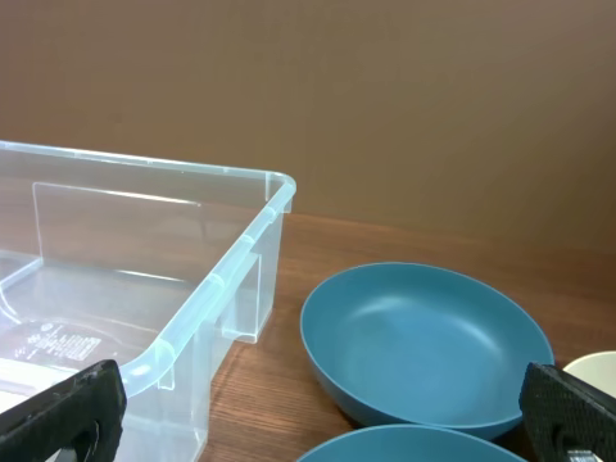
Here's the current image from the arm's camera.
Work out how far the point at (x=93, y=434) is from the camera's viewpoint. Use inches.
3.3 inches.
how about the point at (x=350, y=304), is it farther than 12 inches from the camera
Yes.
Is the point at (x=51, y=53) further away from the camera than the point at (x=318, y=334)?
Yes.
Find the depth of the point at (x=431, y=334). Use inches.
15.8 inches.
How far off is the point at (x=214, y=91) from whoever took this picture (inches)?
23.7 inches.
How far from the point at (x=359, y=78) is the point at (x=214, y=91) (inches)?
8.2 inches.
